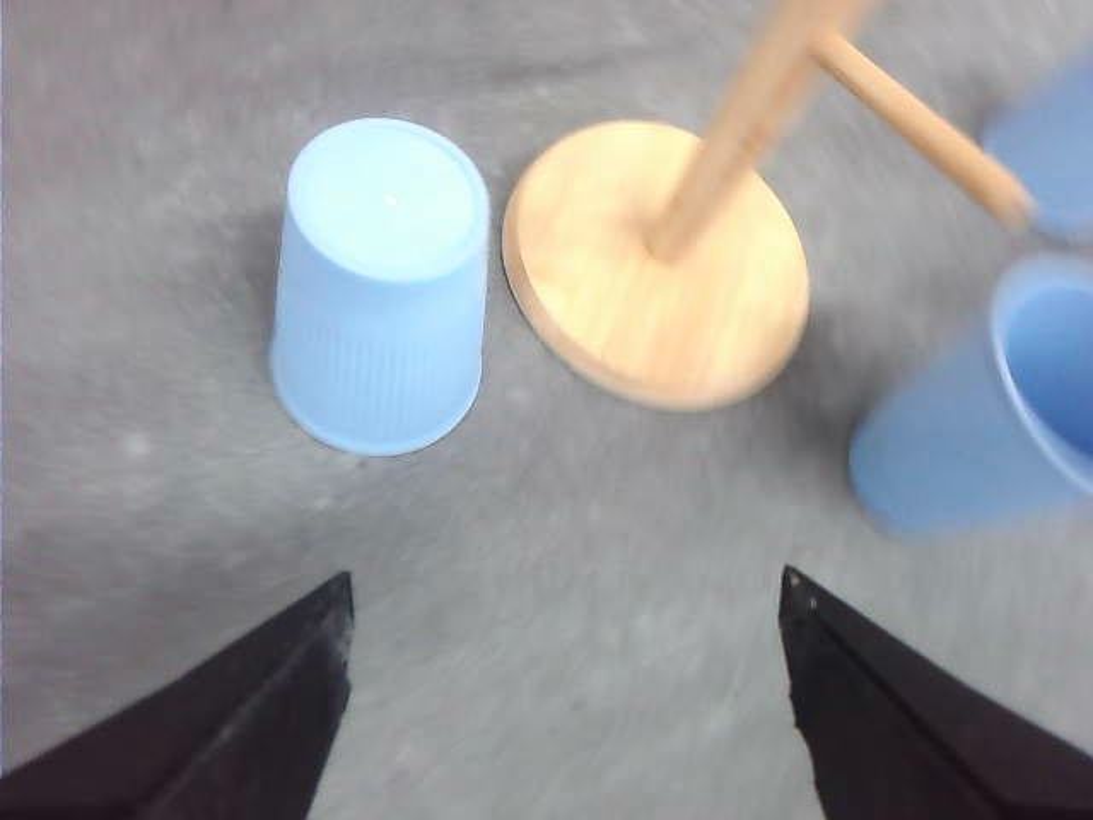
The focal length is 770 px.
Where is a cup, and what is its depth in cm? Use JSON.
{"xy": [381, 277], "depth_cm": 22.6}
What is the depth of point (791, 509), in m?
0.344
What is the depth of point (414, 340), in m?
0.256
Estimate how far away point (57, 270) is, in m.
0.306
